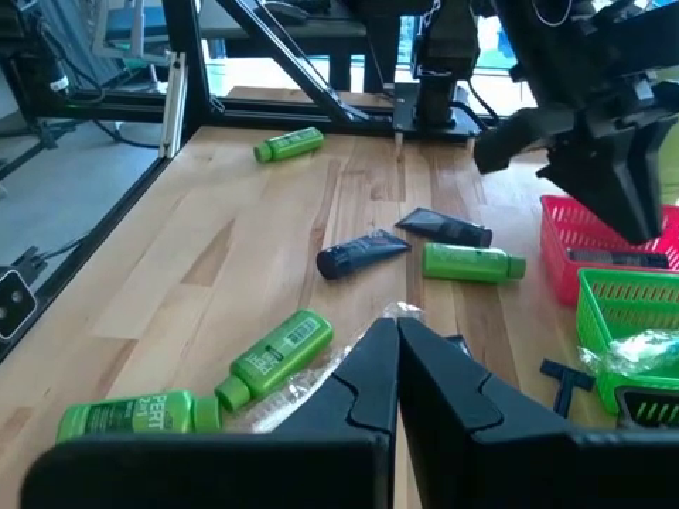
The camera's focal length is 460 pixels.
Please report the distance between the lens and the surface at column 294, row 149.
Answer: 62.6 cm
Let me know the depth of the surface at column 610, row 81.
Answer: 27.1 cm
Please report the distance between the lens and the surface at column 13, row 139.
Answer: 243.1 cm
Determine whether the surface at column 375, row 202 or the surface at column 94, row 163 is closer to the camera.
Answer: the surface at column 375, row 202
